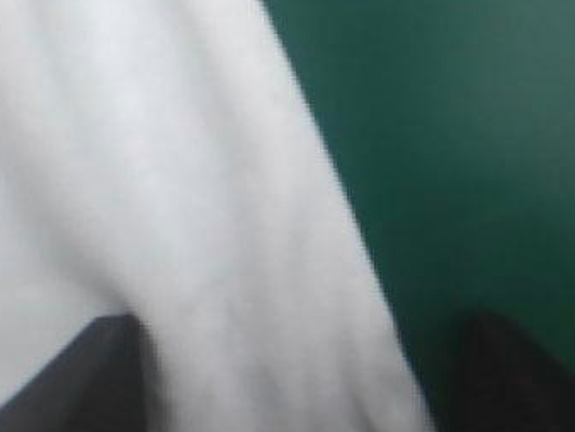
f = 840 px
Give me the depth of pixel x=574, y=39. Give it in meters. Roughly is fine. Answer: 0.10
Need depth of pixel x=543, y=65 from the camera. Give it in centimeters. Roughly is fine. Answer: 11
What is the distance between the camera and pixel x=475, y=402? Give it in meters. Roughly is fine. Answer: 0.11
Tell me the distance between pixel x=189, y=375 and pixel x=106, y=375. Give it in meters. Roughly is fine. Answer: 0.02
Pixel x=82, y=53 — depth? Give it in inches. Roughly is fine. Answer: 4
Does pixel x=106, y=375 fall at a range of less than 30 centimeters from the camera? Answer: Yes
